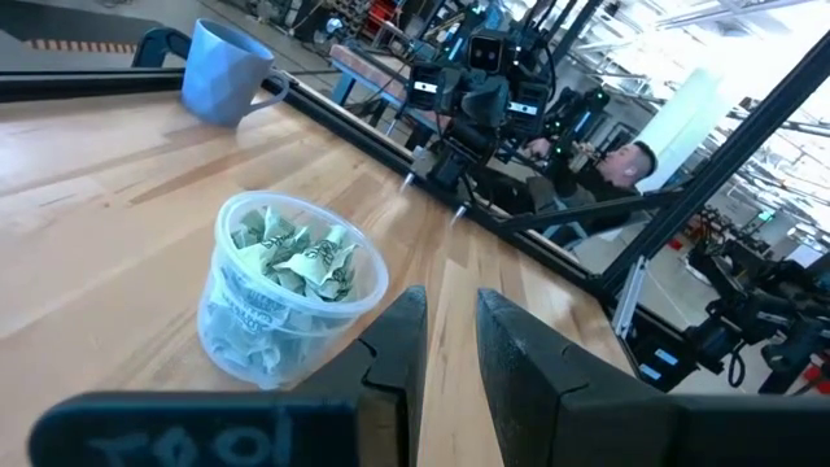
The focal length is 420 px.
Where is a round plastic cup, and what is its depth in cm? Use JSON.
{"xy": [269, 328], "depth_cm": 21.4}
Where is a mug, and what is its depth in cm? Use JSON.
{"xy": [228, 59], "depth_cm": 46.9}
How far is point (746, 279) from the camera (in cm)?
82.4
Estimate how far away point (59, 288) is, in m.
0.238
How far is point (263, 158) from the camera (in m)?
0.509
